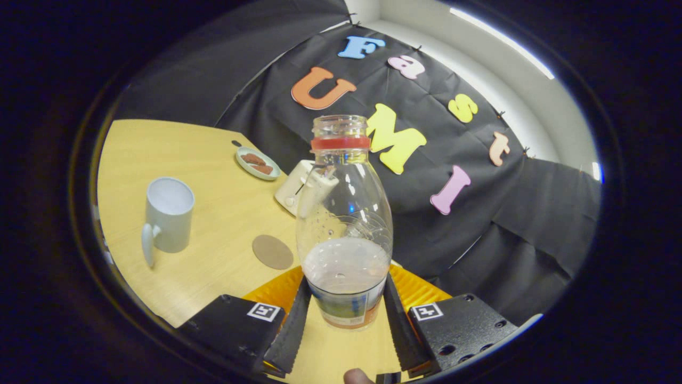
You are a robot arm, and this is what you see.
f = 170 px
Operator: Is the distance from the camera to pixel (x=456, y=306) greater than the distance to pixel (x=356, y=280)? Answer yes or no.
Robot: No
Operator: What depth would a depth sensor at the camera report for pixel (x=287, y=89)?
Robot: Close to 80 centimeters.
Operator: Which one is more distant from the lens: pixel (x=278, y=289) or pixel (x=423, y=115)?
Robot: The more distant is pixel (x=423, y=115).
